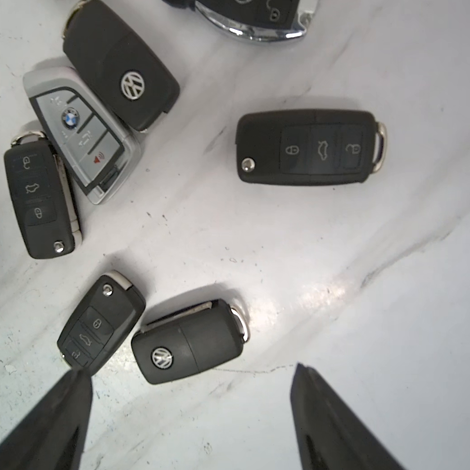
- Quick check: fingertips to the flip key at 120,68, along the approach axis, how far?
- approx. 4.0 in
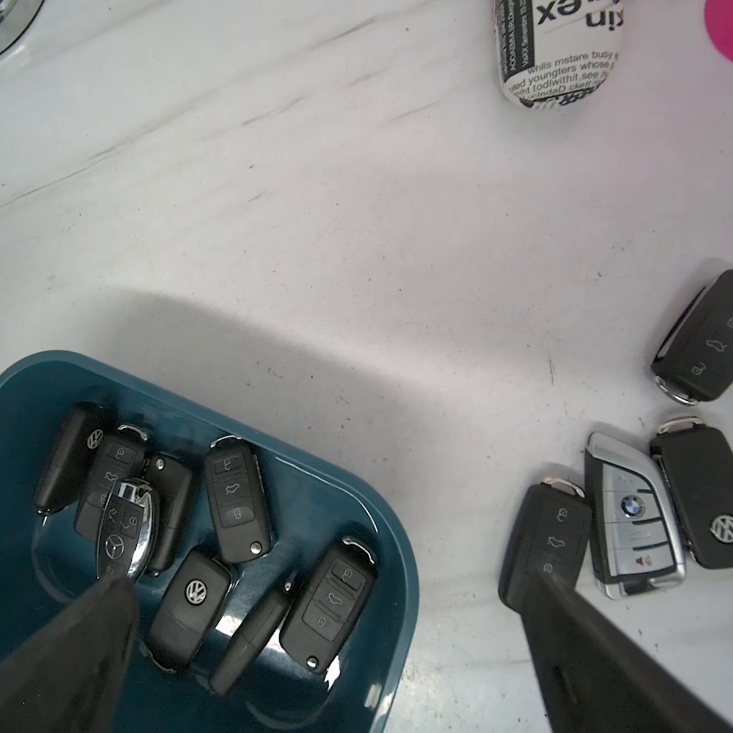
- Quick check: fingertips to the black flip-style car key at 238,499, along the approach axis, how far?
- approx. 4.6 in
